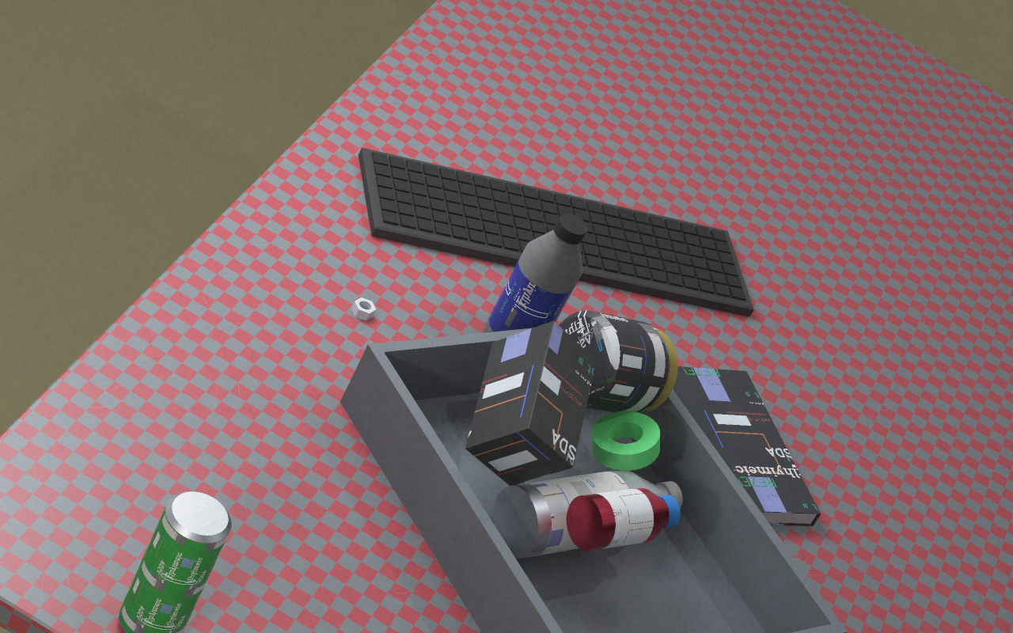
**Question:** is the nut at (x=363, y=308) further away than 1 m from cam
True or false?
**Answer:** True

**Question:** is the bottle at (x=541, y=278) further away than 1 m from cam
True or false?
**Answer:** True

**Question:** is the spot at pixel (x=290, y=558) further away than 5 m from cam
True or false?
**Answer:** False

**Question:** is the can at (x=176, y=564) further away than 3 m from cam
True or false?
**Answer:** False

